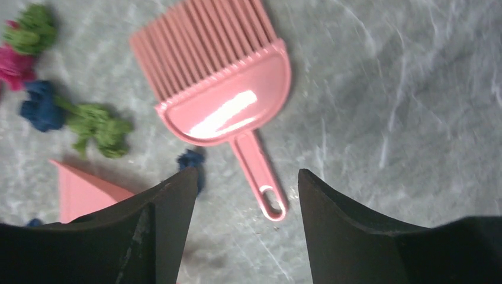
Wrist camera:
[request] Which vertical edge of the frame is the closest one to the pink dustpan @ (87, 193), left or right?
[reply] left
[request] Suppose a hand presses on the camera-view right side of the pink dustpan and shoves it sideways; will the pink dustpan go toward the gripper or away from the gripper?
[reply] away from the gripper
